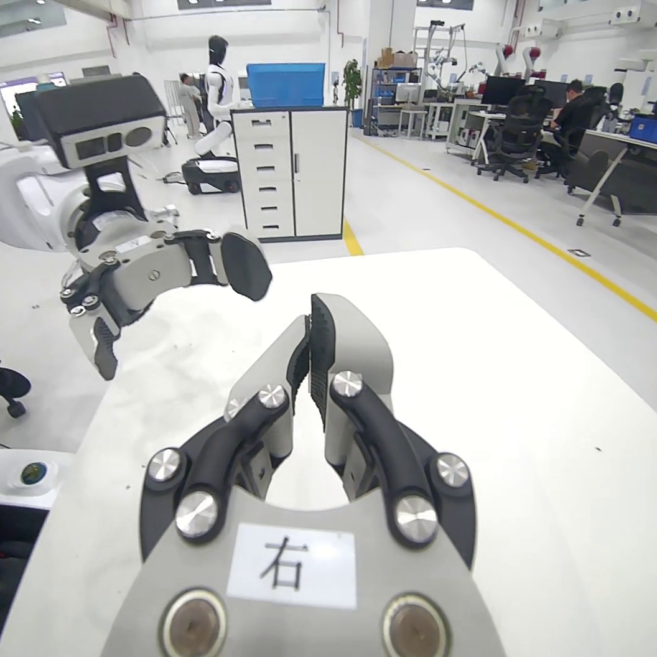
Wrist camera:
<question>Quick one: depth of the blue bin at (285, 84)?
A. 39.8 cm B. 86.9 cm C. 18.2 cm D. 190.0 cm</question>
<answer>D.</answer>
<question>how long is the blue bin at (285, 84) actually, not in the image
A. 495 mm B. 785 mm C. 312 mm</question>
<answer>A.</answer>
